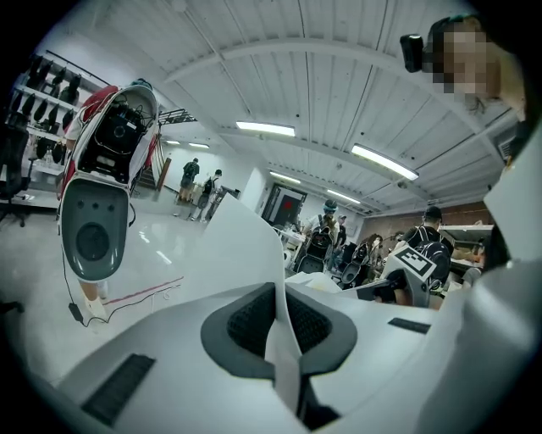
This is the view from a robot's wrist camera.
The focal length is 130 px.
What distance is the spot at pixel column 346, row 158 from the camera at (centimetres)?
Close to 246 cm.
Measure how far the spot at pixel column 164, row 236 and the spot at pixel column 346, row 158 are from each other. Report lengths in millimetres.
They're about 4059 mm apart.
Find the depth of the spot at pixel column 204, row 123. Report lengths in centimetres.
It's 280 cm away.
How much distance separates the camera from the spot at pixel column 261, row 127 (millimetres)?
About 2135 mm from the camera.
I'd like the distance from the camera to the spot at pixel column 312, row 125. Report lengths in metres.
Approximately 2.13 m.
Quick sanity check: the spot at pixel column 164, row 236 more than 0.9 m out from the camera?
Yes.
